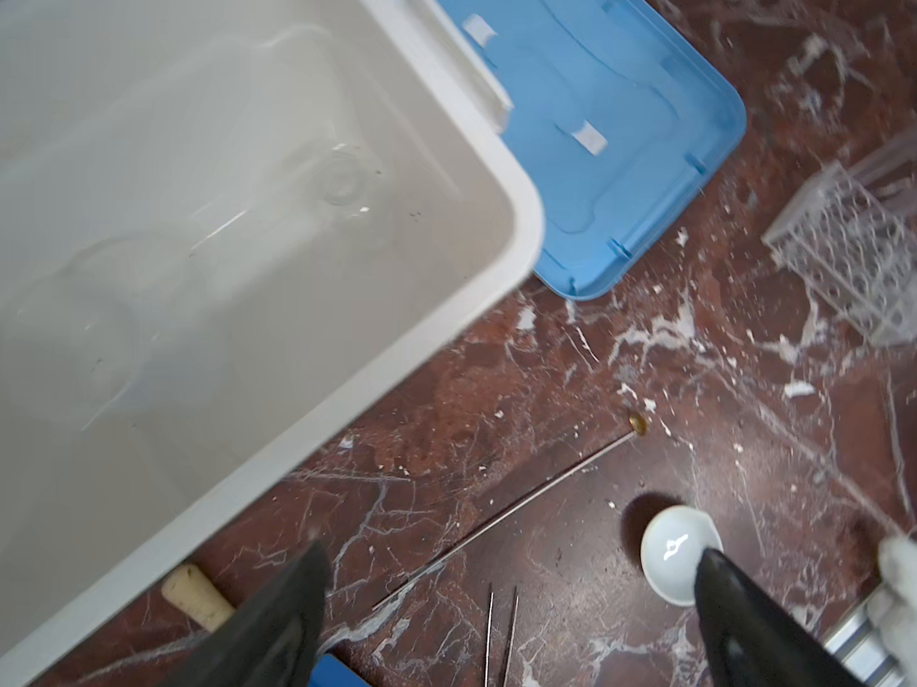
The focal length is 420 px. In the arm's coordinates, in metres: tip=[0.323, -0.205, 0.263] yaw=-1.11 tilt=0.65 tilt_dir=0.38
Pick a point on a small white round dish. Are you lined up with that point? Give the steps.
Small white round dish: at (682, 529)
Going straight down, the gripper lands at: (488, 462)
Offset right in the picture ≈ 0.153 m
Offset up in the picture ≈ -0.048 m
Picture right, in the arm's axes = (cos(yaw), sin(yaw)) = (cos(-1.11), sin(-1.11)) = (0.445, -0.896)
Picture up, in the arm's axes = (-sin(yaw), cos(yaw)) = (0.896, 0.445)
Move = offset right × picture right + offset up × picture up = 0.153 × (0.445, -0.896) + (-0.048) × (0.896, 0.445) = (0.025, -0.158) m
Target = tip + move = (0.323, -0.205) + (0.025, -0.158) = (0.348, -0.363) m
Length of the move = √(0.025² + (-0.158)²) = 0.160 m
Lined up (within 0.02 m)? 0.160 ≥ 0.02, so no
